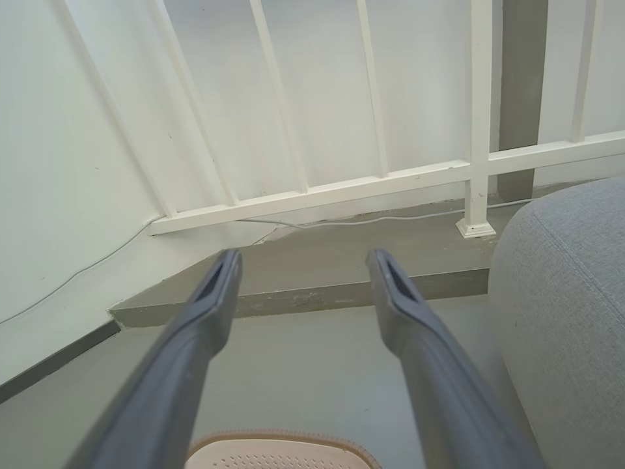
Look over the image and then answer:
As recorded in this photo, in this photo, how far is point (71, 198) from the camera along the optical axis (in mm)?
733

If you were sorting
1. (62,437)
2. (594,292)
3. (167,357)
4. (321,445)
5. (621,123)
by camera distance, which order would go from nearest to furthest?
(167,357) < (594,292) < (321,445) < (62,437) < (621,123)

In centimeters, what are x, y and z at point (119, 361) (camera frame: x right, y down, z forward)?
(-49.7, 32.8, 78.7)

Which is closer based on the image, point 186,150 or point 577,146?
point 577,146

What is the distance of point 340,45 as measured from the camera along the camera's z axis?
0.818 m

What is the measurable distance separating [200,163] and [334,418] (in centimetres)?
73.3

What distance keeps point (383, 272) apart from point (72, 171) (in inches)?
34.58

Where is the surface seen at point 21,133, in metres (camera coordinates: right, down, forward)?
(-0.636, -0.221, 0.639)

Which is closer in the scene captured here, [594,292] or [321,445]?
[594,292]

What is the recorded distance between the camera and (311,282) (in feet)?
2.533

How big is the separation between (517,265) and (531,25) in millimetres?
653

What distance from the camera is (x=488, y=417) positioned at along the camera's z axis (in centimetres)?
5.7

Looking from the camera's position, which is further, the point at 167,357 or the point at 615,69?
the point at 615,69

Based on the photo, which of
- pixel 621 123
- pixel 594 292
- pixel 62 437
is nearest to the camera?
pixel 594 292

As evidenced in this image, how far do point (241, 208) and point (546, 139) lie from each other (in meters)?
0.793

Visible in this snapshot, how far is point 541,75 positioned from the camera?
2.485ft

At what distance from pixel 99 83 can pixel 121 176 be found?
22.1 cm

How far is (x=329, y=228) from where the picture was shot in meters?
0.974

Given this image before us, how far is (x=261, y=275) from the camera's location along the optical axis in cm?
84.7

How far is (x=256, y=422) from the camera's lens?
57.5 cm

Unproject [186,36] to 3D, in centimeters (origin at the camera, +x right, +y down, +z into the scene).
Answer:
(-33.9, -53.6, 82.9)

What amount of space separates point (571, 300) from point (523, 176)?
26.26 inches

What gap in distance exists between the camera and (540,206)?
0.408 meters
